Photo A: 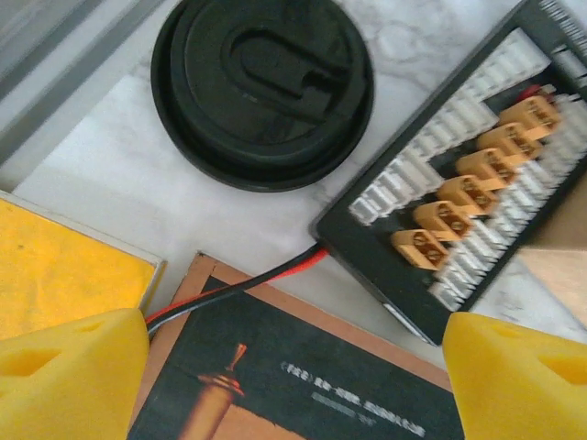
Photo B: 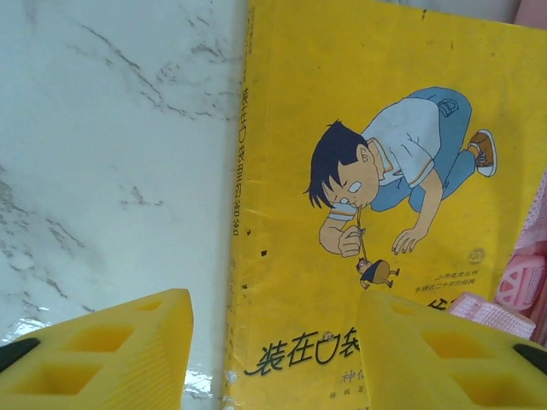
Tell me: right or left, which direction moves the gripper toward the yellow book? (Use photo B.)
right

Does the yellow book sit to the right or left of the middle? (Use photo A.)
left

